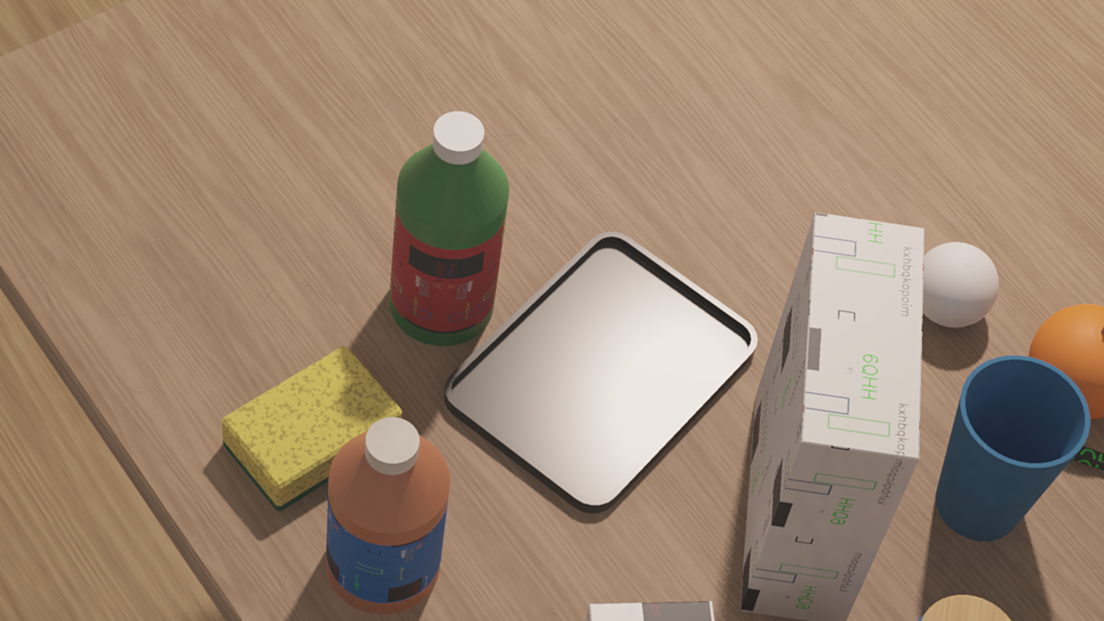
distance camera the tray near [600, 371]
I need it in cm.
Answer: ~150cm
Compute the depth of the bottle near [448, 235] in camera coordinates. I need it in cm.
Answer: ~140cm
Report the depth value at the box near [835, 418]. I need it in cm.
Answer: ~126cm
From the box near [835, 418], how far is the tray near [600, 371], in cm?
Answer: ~27cm
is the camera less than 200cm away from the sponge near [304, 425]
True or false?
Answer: true
